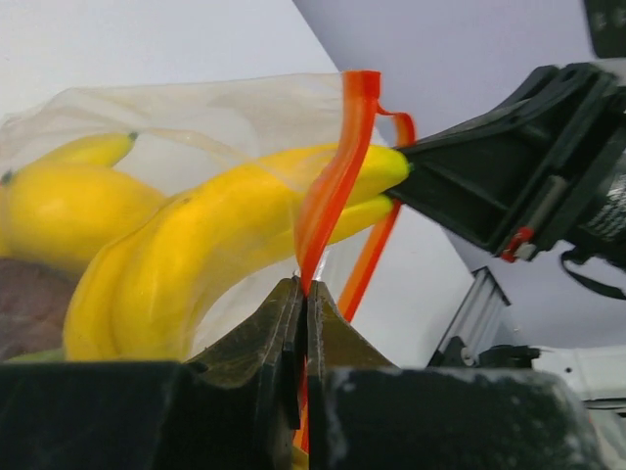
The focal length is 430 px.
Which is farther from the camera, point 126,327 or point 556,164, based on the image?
point 556,164

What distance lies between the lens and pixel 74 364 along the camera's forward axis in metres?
0.034

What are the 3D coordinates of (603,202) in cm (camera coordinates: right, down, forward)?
(14.4, -1.6, 20.6)

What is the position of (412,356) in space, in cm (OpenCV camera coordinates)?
(14.4, 17.6, 60.7)

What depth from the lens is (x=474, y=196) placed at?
220 mm

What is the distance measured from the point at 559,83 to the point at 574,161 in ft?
0.125

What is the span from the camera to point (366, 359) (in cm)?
7.8

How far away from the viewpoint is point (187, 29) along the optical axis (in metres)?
0.570

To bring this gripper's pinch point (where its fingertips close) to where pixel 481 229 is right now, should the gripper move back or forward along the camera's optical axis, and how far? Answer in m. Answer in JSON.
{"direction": "forward", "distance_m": 0.072}

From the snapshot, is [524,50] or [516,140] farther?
[524,50]

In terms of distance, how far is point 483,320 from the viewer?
2.476 ft

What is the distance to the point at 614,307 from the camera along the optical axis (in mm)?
767

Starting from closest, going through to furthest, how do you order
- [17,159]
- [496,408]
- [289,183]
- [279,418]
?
[496,408]
[279,418]
[289,183]
[17,159]

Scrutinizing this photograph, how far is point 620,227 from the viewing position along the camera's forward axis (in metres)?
0.211

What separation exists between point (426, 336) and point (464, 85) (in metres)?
0.416

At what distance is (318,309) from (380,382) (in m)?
0.077

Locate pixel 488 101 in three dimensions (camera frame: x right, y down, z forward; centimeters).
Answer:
(29.1, -22.1, 69.7)

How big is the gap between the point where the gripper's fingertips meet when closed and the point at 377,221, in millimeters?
90

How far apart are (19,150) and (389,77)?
23.21 inches

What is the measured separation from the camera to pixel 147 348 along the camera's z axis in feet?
0.466

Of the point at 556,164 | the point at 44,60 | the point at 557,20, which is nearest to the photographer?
the point at 556,164

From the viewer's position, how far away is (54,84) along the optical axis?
42.5 centimetres

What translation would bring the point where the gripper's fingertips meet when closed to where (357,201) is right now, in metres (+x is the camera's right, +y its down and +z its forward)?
(0.024, -0.035, 0.066)

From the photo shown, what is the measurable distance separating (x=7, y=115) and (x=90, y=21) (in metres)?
0.164

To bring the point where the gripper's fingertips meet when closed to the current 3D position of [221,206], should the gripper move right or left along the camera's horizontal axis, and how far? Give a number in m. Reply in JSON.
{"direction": "left", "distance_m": 0.032}

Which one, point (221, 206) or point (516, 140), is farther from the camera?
point (516, 140)

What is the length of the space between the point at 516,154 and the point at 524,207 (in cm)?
2.7
